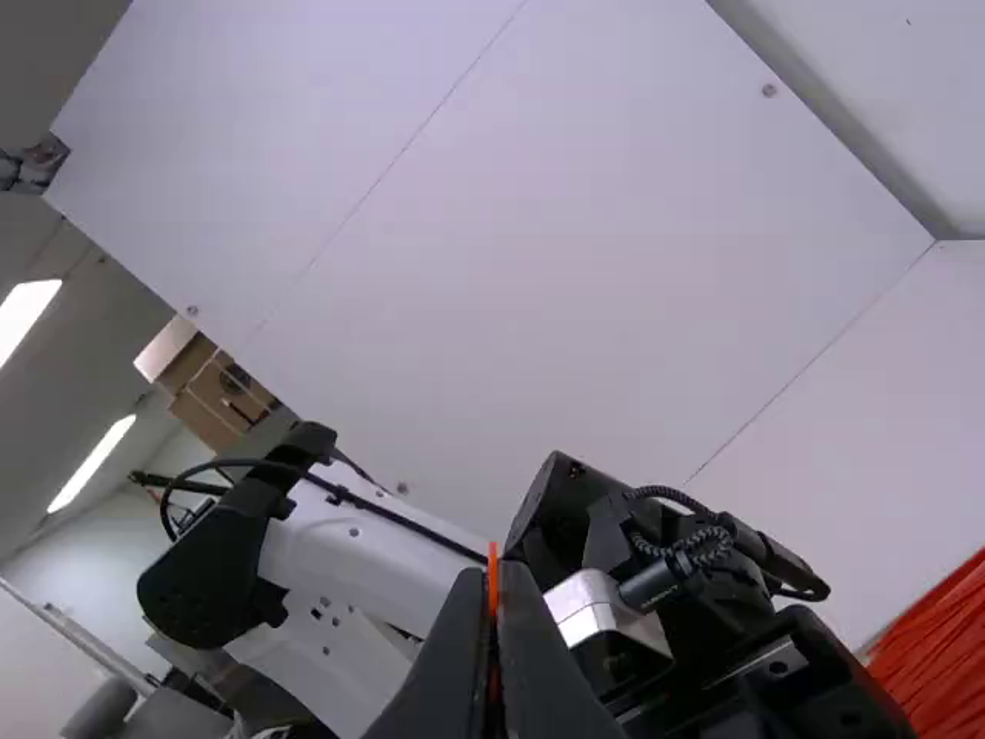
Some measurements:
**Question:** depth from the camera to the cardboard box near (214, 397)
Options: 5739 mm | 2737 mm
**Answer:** 2737 mm

